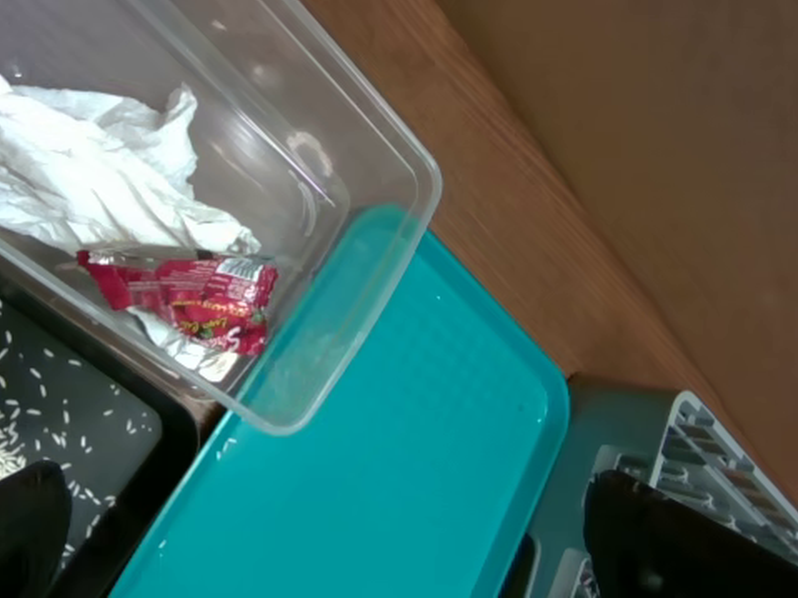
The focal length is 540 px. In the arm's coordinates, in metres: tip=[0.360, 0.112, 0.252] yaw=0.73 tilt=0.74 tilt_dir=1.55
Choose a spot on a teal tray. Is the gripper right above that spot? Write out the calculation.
Teal tray: at (374, 505)
Where the gripper would land: (94, 377)
Offset right in the picture ≈ 0.203 m
Offset up in the picture ≈ -0.106 m
Picture right, in the arm's axes = (cos(yaw), sin(yaw)) = (cos(0.73), sin(0.73)) = (0.745, 0.667)
Picture up, in the arm's axes = (-sin(yaw), cos(yaw)) = (-0.667, 0.745)
Move = offset right × picture right + offset up × picture up = 0.203 × (0.745, 0.667) + (-0.106) × (-0.667, 0.745) = (0.222, 0.056) m
Goal = tip + move = (0.360, 0.112) + (0.222, 0.056) = (0.582, 0.168) m
Length of the move = √(0.222² + 0.056²) = 0.229 m
Lined up (within 0.02 m)? 0.229 ≥ 0.02, so no
